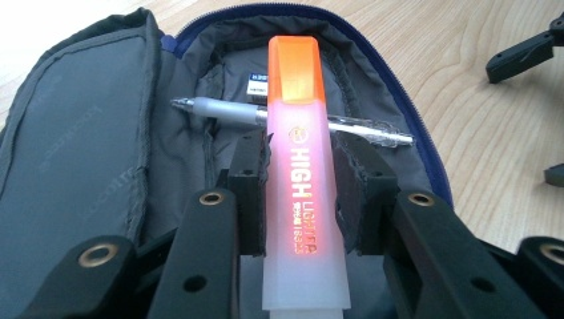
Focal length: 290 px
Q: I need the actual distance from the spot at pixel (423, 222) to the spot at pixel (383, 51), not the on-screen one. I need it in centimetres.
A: about 21.6 centimetres
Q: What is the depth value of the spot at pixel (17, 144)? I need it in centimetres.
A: about 15.9 centimetres
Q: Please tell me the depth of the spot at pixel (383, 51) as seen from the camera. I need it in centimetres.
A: about 24.5 centimetres
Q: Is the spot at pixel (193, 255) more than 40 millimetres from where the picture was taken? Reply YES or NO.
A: YES
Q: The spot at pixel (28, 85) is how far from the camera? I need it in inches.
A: about 7.2 inches
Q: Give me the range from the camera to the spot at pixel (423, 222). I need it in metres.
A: about 0.066 metres
